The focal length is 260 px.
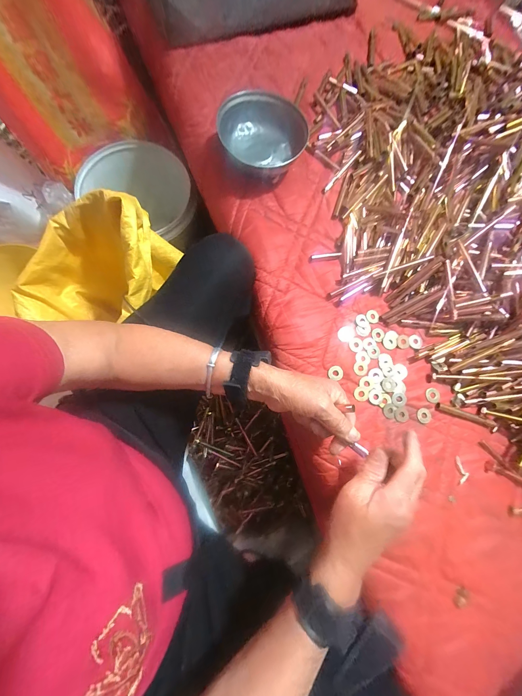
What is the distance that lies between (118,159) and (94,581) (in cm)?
85.7

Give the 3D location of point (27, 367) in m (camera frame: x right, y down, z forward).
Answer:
(-0.189, 0.016, 0.213)

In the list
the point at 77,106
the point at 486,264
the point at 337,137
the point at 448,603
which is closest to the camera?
the point at 448,603

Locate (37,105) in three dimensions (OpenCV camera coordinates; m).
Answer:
(-0.500, -0.541, 0.590)

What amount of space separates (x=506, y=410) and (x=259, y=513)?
0.615m

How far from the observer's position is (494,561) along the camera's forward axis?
1.172 feet

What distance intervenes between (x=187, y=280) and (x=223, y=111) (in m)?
0.274

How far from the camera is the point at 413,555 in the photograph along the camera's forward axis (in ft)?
1.137

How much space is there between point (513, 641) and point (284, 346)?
0.473 meters

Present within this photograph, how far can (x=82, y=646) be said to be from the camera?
178mm

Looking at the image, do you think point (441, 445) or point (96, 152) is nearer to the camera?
point (441, 445)

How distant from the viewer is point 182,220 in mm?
625

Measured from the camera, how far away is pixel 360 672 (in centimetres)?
23.1

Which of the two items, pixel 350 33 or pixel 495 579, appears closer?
pixel 495 579

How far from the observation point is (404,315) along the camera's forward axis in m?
0.409

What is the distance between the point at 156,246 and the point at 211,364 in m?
0.301

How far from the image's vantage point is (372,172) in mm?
452

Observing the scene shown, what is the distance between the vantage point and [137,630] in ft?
0.705

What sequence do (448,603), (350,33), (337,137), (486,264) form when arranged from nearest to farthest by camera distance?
1. (448,603)
2. (486,264)
3. (337,137)
4. (350,33)

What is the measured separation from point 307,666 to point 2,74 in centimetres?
102.3

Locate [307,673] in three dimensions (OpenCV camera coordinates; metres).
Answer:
(0.040, 0.284, 0.230)

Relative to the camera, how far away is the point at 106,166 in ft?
2.219

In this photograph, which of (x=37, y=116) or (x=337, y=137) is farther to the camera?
(x=37, y=116)
